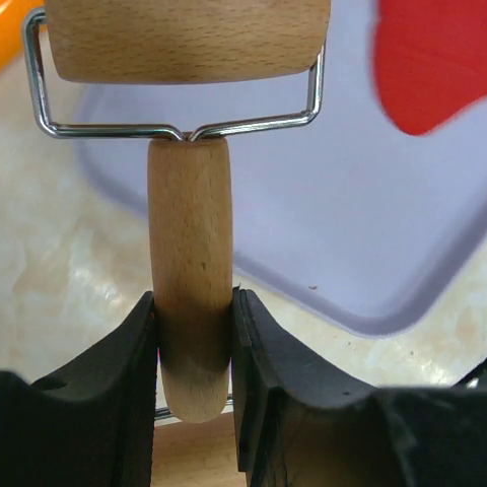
- Looking at this image, is the roller handle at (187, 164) too wide for a gripper whose fingers open to 36 mm? True or false?
- False.
- Which vertical direction in the image is the wooden roller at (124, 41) from the roller handle? Answer up or down.
- Up.
